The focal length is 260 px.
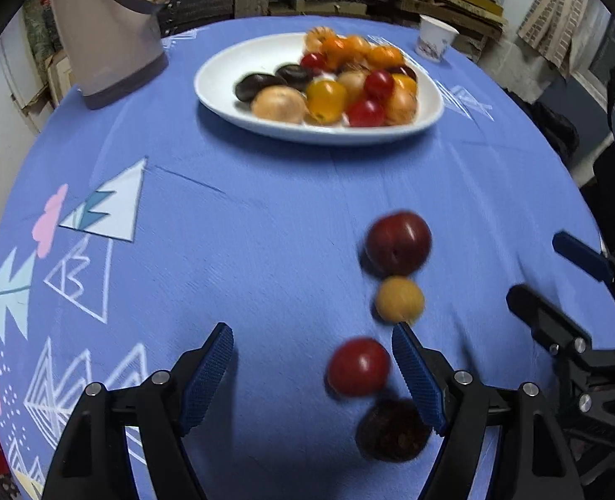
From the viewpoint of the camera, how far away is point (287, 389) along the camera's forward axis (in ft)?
0.42

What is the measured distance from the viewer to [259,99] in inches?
6.84

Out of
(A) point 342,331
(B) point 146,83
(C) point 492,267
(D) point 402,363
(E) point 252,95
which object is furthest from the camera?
(B) point 146,83

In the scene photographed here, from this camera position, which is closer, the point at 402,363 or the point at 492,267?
the point at 402,363

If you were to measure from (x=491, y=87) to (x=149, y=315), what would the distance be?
62.5 cm

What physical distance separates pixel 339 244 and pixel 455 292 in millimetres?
89

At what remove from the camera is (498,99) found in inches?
12.32

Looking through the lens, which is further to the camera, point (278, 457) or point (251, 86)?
point (251, 86)

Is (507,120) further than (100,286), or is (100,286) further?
(507,120)

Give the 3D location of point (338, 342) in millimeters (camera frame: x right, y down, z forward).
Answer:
(18, 53, 140)

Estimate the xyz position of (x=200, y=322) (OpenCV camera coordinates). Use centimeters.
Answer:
(-6.5, 4.3, 14.0)

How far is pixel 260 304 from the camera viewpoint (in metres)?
0.15

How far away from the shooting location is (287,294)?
15.1 centimetres

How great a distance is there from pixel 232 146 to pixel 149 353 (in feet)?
0.56

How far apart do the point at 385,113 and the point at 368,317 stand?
6.35 inches

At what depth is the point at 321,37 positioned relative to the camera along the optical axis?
0.825 feet

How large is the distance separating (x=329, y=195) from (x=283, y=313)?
0.294 feet

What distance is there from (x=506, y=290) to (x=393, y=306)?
115 millimetres

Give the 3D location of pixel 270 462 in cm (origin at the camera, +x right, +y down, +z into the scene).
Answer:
(-2.2, 11.8, 10.7)

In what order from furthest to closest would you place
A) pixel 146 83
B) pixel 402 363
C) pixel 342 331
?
pixel 146 83, pixel 342 331, pixel 402 363

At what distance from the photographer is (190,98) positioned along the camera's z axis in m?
0.24

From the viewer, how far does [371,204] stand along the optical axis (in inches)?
7.16

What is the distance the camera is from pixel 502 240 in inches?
7.02
